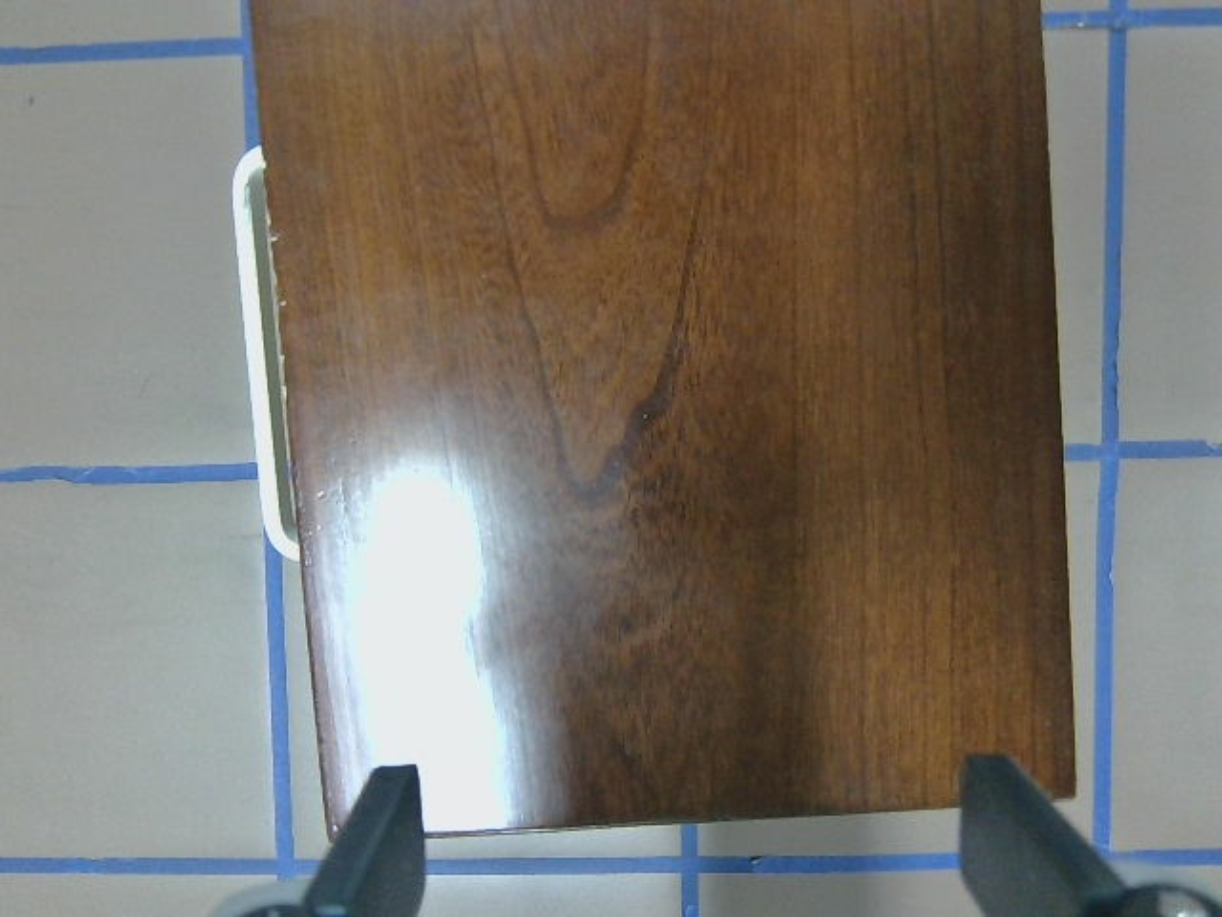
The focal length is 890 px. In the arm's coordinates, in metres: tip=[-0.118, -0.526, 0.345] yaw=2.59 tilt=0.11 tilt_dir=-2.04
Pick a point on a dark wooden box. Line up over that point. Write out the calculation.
Dark wooden box: at (669, 421)
Where the gripper would land: (660, 626)
Gap right in the picture: about 0.004 m
Gap up in the picture: about 0.070 m
Picture right, in the arm's axes = (cos(yaw), sin(yaw)) = (cos(2.59), sin(2.59)) = (-0.852, 0.524)
Picture up, in the arm's axes = (-sin(yaw), cos(yaw)) = (-0.524, -0.852)
Move = gap right * picture right + gap up * picture up = 0.004 * (-0.852, 0.524) + 0.070 * (-0.524, -0.852) = (-0.040, -0.058) m
Goal = tip + move = (-0.118, -0.526) + (-0.040, -0.058) = (-0.158, -0.584) m
Distance to move = sqrt((-0.040)^2 + (-0.058)^2) = 0.070 m
Lined up to begin with (within 0.02 m)? 0.070 >= 0.02, so no
